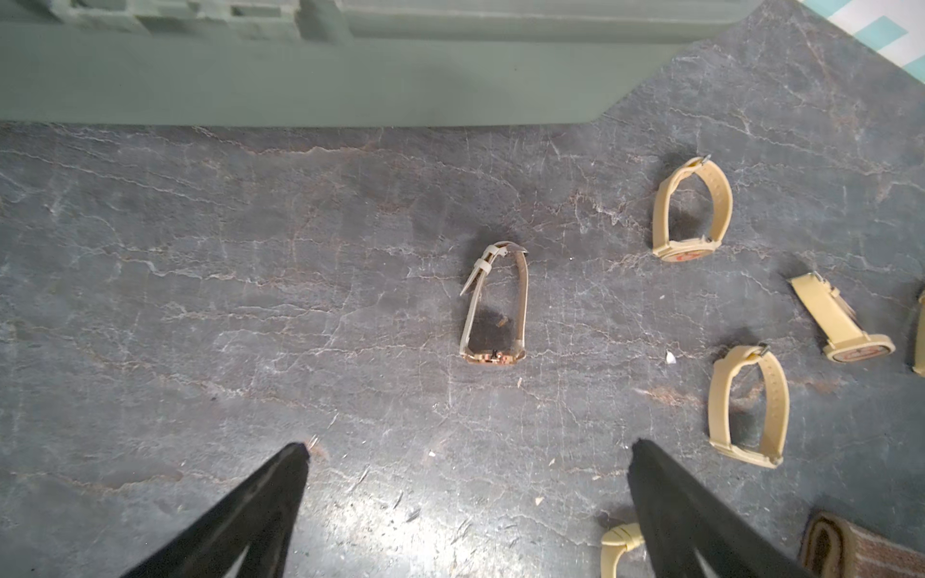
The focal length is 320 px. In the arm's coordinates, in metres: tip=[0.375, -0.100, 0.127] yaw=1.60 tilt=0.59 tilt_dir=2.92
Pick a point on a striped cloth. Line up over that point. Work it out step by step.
Striped cloth: pixel (839, 550)
Where the gripper would land: (437, 383)
Gap right in the picture ≈ 0.280 m
Gap up in the picture ≈ -0.112 m
Picture right, in the arm's axes = (cos(yaw), sin(yaw)) = (cos(1.60), sin(1.60)) = (-0.029, 1.000)
Picture up, in the arm's axes = (-sin(yaw), cos(yaw)) = (-1.000, -0.029)
Move = gap right · picture right + gap up · picture up = 0.280 · (-0.029, 1.000) + (-0.112) · (-1.000, -0.029) = (0.104, 0.283) m
New position = tip + move = (0.375, -0.100) + (0.104, 0.283) = (0.479, 0.183) m
Distance to move = √(0.104² + 0.283²) = 0.302 m
Already lined up (within 0.02 m)? 0.302 ≥ 0.02, so no
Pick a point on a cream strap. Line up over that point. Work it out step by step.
Cream strap: pixel (743, 356)
Where the gripper would land: (437, 383)
Gap right in the picture ≈ 0.212 m
Gap up in the picture ≈ 0.014 m
Picture right, in the arm's axes = (cos(yaw), sin(yaw)) = (cos(1.60), sin(1.60)) = (-0.029, 1.000)
Picture up, in the arm's axes = (-sin(yaw), cos(yaw)) = (-1.000, -0.029)
Move = gap right · picture right + gap up · picture up = 0.212 · (-0.029, 1.000) + 0.014 · (-1.000, -0.029) = (-0.020, 0.212) m
New position = tip + move = (0.375, -0.100) + (-0.020, 0.212) = (0.355, 0.112) m
Distance to move = √((-0.020)² + 0.212²) = 0.213 m
Already lined up (within 0.02 m)? 0.213 ≥ 0.02, so no
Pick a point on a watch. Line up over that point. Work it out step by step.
Watch: pixel (669, 249)
Where the gripper would land: (437, 383)
Gap right in the picture ≈ 0.153 m
Gap up in the picture ≈ 0.083 m
Picture right, in the arm's axes = (cos(yaw), sin(yaw)) = (cos(1.60), sin(1.60)) = (-0.029, 1.000)
Picture up, in the arm's axes = (-sin(yaw), cos(yaw)) = (-1.000, -0.029)
Move = gap right · picture right + gap up · picture up = 0.153 · (-0.029, 1.000) + 0.083 · (-1.000, -0.029) = (-0.087, 0.151) m
New position = tip + move = (0.375, -0.100) + (-0.087, 0.151) = (0.288, 0.051) m
Distance to move = √((-0.087)² + 0.151²) = 0.174 m
Already lined up (within 0.02 m)? 0.174 ≥ 0.02, so no
